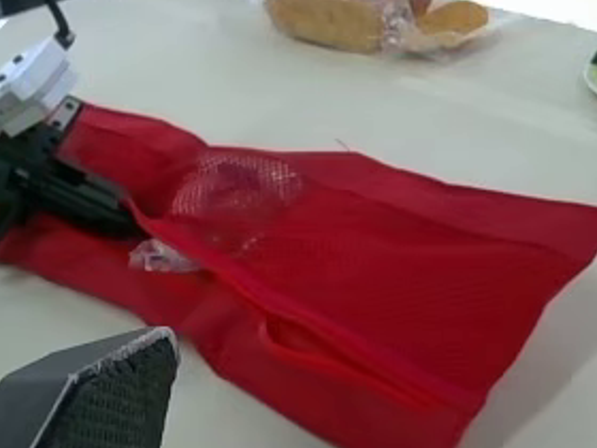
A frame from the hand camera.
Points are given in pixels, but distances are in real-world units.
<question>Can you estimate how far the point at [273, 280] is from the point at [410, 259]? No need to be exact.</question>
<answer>73 mm</answer>
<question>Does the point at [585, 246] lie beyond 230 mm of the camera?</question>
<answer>yes</answer>
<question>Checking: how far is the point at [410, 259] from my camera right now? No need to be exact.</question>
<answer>438 mm</answer>
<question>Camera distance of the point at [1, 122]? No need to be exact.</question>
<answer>486 mm</answer>
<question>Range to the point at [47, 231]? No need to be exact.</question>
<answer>516 mm</answer>
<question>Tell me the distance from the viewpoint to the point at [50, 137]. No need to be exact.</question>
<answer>509 mm</answer>
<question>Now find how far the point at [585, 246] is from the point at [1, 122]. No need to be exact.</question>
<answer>326 mm</answer>
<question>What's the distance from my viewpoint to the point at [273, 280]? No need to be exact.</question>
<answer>445 mm</answer>
